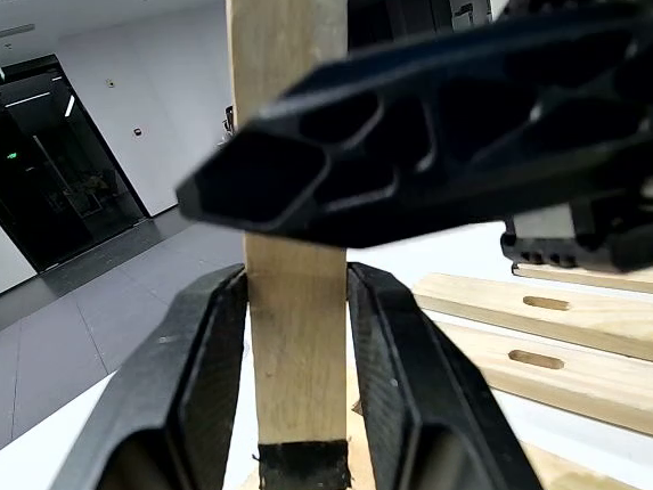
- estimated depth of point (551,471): 0.187 m.
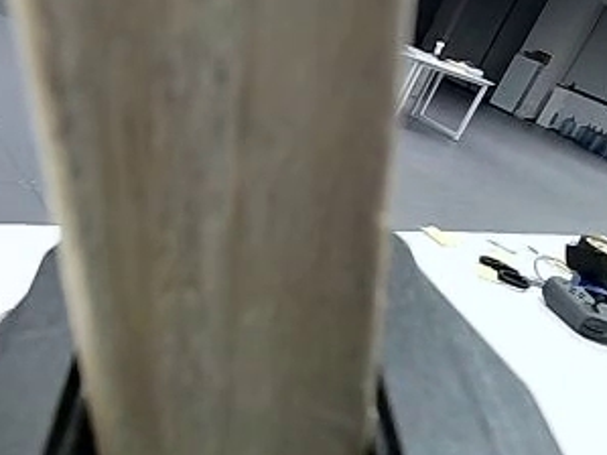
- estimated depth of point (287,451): 0.058 m.
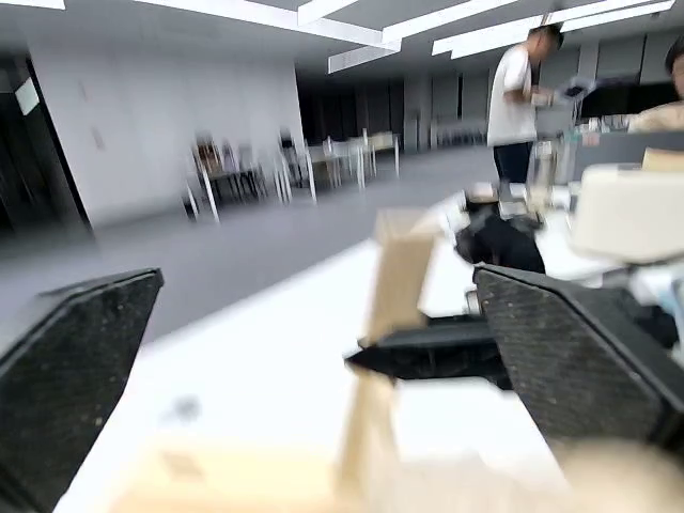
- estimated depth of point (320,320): 0.509 m.
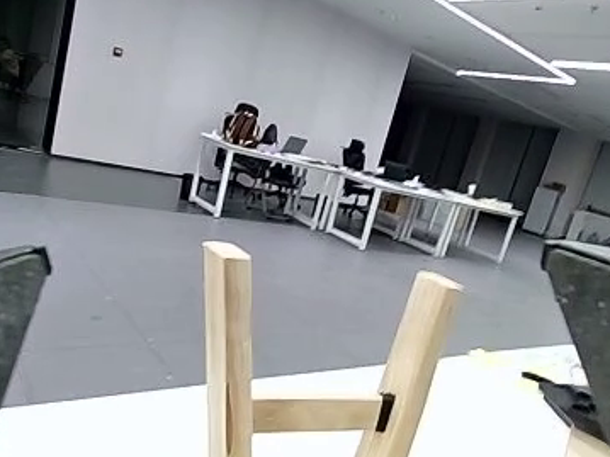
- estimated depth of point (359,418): 0.348 m.
